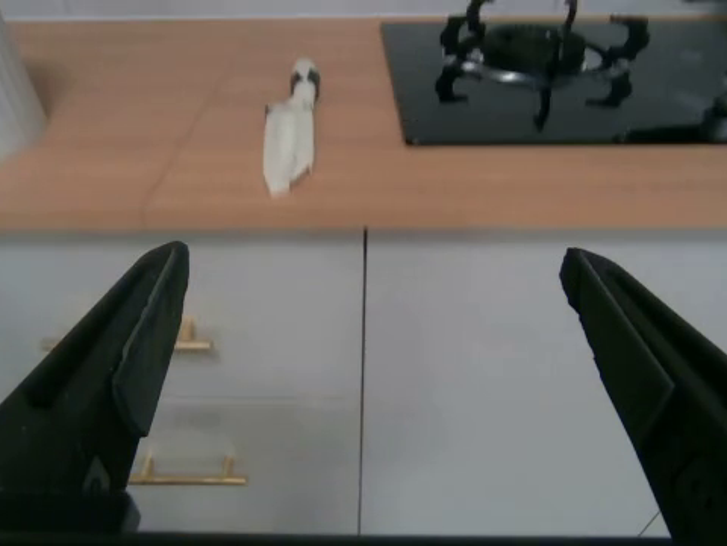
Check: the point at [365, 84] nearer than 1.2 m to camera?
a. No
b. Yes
b.
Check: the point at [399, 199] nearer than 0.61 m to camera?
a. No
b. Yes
b.
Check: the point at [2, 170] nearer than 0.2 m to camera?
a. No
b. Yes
a.
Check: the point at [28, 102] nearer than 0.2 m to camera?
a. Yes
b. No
b.
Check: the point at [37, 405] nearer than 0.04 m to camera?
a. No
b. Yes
a.
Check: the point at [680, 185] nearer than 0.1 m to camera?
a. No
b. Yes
a.
